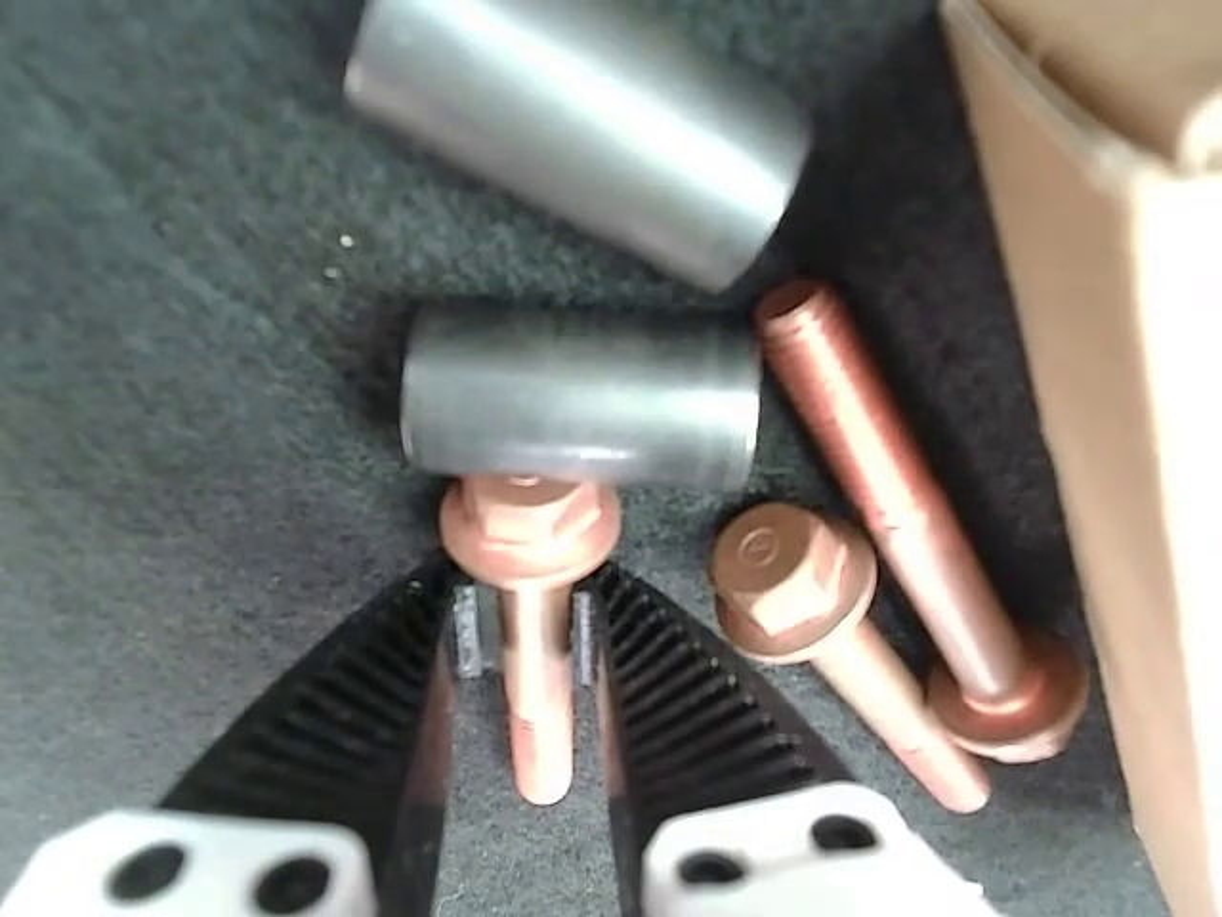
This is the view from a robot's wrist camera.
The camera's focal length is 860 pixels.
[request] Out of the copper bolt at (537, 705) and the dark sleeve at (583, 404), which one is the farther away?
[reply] the copper bolt
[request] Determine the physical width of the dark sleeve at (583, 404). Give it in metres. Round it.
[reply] 0.02 metres
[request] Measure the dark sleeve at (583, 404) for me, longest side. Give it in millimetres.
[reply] 39 millimetres
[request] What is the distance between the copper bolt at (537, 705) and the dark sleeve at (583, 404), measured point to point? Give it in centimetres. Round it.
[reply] 6 centimetres
